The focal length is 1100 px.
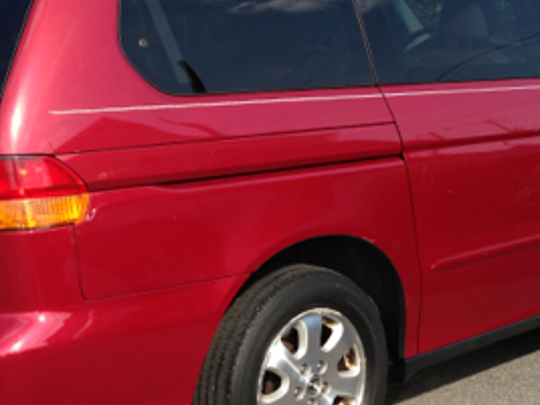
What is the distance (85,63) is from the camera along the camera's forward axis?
2989mm

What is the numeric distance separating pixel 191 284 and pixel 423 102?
1132mm

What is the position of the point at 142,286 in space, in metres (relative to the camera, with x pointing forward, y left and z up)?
(3.04, 0.35, -0.23)

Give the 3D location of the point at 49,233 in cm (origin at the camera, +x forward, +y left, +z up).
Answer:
(287, 57, -8)

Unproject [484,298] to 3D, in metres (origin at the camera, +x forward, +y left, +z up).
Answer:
(4.05, -0.79, -0.35)

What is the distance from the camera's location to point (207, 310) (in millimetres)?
3189

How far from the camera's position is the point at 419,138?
370cm

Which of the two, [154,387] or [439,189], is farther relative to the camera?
[439,189]

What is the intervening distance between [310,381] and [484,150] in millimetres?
1065

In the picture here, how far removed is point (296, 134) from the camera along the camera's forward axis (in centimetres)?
335

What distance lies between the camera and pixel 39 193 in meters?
2.86

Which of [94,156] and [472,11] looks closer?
[94,156]

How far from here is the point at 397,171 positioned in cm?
364

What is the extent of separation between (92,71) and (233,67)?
0.49m

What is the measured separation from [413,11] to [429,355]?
1221mm

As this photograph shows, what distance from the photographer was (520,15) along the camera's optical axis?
4281mm

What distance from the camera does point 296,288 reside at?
337 cm

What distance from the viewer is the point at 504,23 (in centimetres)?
421

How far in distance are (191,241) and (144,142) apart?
32 cm

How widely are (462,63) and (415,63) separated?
25 centimetres

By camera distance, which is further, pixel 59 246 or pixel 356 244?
pixel 356 244
